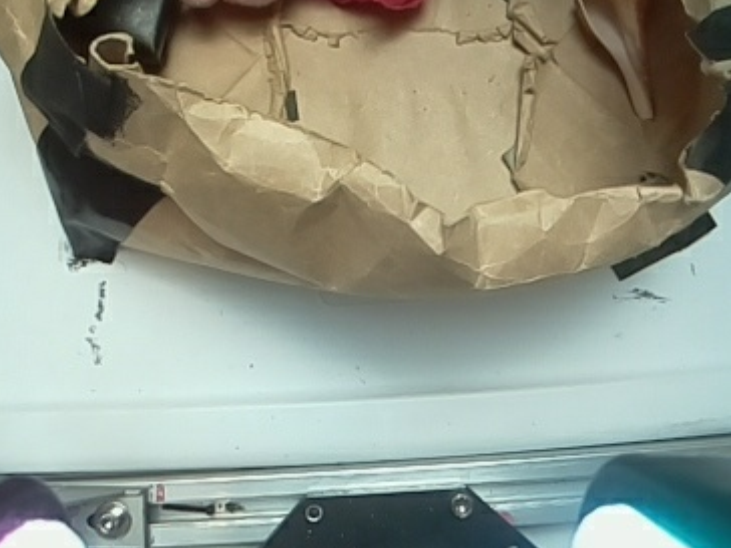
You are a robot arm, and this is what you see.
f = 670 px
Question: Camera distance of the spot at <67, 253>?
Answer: Approx. 294 millimetres

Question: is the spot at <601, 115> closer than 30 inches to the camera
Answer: Yes

